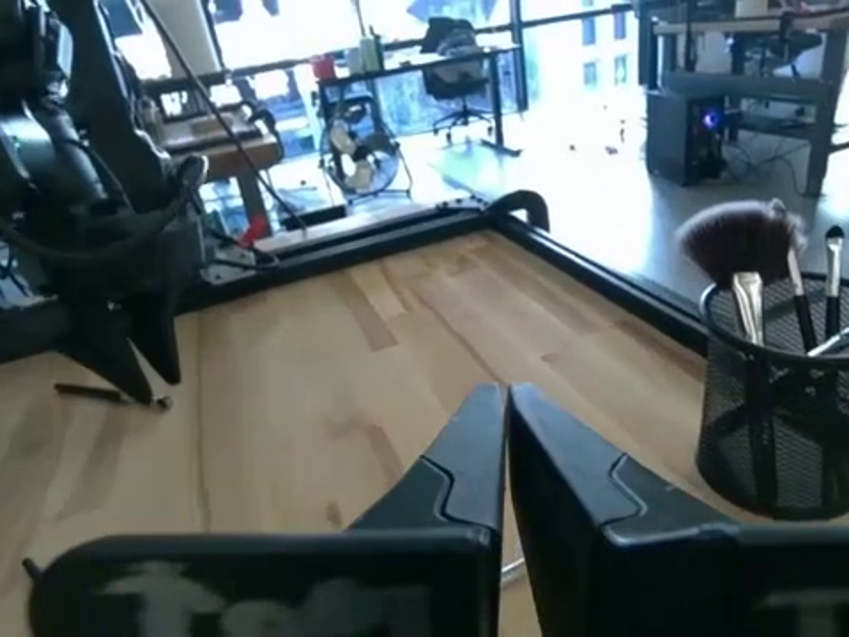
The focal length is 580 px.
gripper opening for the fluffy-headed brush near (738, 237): 3.7 cm
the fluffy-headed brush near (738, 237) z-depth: 30.3 cm
